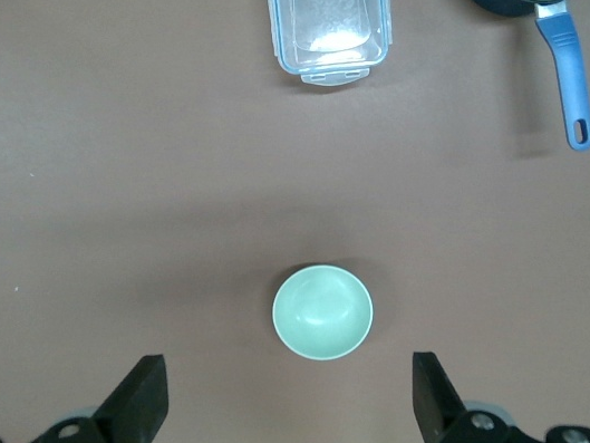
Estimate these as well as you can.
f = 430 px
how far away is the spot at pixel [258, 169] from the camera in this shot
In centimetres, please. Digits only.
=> 59.3
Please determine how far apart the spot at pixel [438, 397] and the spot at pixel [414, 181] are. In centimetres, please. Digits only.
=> 49.5
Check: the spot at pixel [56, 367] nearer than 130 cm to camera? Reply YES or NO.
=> YES.
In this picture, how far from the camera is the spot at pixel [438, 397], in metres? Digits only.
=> 0.117
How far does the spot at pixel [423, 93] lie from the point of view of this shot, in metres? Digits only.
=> 0.559
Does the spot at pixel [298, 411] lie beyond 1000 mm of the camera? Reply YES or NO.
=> NO.
